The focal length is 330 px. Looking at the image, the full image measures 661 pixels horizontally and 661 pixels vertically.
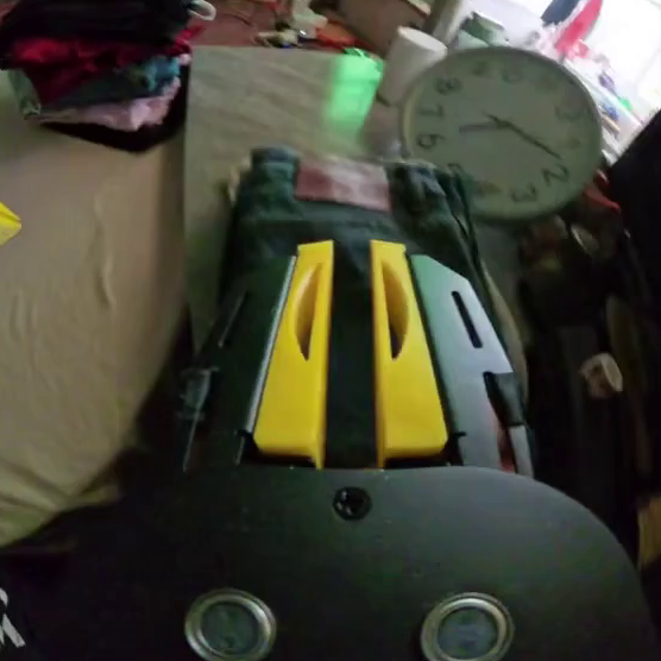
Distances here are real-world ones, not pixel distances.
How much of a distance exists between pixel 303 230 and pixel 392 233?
71 millimetres

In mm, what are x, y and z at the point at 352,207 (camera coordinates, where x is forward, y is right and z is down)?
(252, 17, -98)

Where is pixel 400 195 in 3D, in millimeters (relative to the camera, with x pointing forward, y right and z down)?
(265, 60, -115)

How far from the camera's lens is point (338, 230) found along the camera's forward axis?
0.768 ft

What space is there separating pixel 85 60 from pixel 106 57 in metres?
0.04

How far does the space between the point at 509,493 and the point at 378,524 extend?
23mm

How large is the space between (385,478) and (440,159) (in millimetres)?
479

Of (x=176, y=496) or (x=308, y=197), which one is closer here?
(x=176, y=496)

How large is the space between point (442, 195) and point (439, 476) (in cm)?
26.8

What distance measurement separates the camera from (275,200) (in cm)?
24.2

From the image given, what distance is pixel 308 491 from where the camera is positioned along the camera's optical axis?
5.5 centimetres

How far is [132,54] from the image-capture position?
14.07 inches

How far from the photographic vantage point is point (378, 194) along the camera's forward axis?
263 millimetres

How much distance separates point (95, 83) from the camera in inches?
15.00

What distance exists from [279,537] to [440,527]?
25mm

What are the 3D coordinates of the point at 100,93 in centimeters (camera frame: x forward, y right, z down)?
(39.6, -41.6, -37.8)

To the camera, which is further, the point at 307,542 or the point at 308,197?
the point at 308,197

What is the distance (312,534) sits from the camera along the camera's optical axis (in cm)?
5.0

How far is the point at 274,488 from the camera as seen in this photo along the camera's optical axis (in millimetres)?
56

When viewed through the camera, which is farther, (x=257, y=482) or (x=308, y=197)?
(x=308, y=197)

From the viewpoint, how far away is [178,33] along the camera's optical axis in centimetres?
36.7
